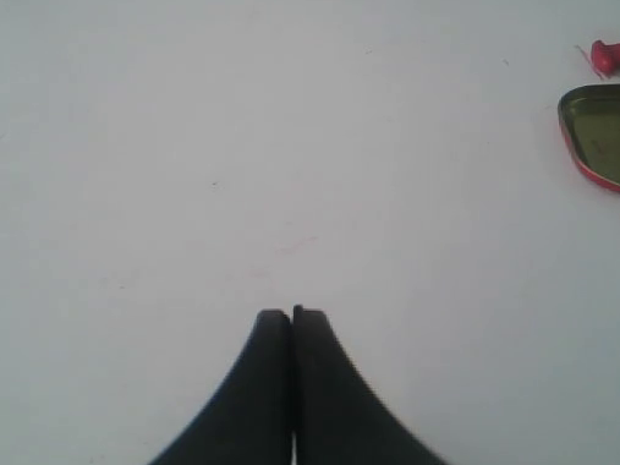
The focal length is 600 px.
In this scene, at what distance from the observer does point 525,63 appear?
39.0 cm

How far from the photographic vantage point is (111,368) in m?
0.253

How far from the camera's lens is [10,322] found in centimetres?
27.0

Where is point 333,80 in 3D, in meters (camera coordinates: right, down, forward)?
(0.015, -0.099, 0.388)

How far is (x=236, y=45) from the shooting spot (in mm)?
422

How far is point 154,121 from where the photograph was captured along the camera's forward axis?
366mm

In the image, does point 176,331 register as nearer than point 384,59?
Yes

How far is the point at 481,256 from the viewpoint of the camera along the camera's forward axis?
0.940 feet

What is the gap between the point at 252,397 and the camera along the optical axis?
85 mm

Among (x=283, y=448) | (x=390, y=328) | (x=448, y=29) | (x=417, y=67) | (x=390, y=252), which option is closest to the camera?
(x=283, y=448)

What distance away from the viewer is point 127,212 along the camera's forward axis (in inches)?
12.32

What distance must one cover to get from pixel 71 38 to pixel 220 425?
17.07 inches

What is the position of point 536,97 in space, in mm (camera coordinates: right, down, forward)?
(136, -82, 366)

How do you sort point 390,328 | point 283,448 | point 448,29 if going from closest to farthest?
point 283,448 → point 390,328 → point 448,29

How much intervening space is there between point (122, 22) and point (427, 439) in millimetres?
376

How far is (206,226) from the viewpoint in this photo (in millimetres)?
305

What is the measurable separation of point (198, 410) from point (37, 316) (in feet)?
0.299

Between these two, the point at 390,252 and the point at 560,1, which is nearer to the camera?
the point at 390,252

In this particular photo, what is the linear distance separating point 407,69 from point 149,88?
0.171 meters

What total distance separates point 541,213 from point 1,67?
0.366m

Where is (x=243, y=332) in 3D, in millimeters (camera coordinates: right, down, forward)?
(-29, 43, 263)

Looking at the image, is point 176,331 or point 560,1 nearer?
point 176,331

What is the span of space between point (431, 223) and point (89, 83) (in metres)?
0.249
